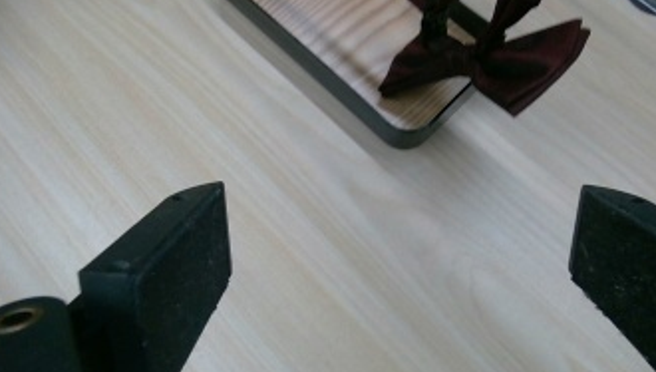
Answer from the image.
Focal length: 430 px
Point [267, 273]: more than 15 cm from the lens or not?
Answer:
Yes.
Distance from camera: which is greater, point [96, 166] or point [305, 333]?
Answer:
Point [96, 166].
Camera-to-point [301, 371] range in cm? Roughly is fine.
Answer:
24 cm.
